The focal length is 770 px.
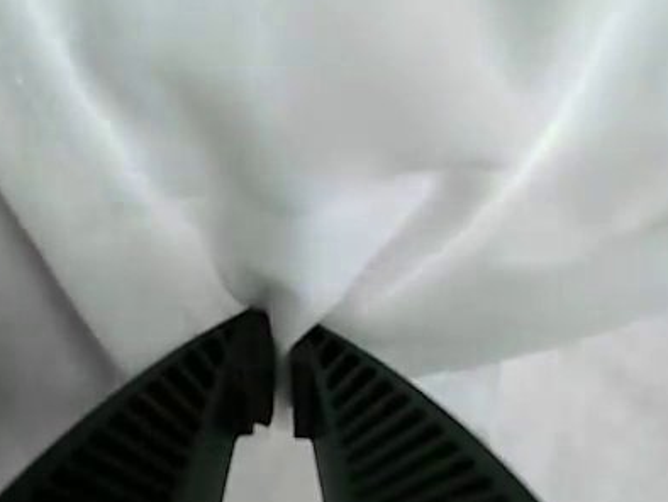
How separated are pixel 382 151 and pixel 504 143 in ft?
0.072

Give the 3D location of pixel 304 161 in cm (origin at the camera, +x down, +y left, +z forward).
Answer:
(-1.6, 0.5, 13.5)

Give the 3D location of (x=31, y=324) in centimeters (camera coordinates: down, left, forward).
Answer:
(1.3, 5.4, 13.6)

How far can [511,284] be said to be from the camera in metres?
0.146

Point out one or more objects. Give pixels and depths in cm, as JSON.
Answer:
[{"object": "white shirt", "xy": [331, 77], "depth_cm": 13.0}]

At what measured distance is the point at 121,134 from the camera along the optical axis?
13.0 centimetres

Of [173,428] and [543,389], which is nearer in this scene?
[173,428]

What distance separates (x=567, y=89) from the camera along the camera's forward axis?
13.7 centimetres

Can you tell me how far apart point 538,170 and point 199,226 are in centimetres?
6.2

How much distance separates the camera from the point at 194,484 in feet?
0.357

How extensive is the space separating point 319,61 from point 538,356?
0.228ft

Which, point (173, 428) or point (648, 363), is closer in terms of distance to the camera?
point (173, 428)

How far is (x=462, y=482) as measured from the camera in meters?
0.105

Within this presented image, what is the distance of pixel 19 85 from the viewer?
0.123 meters

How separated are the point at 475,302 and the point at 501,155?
0.028 metres

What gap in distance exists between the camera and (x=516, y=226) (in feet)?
0.470

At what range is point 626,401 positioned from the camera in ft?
0.466
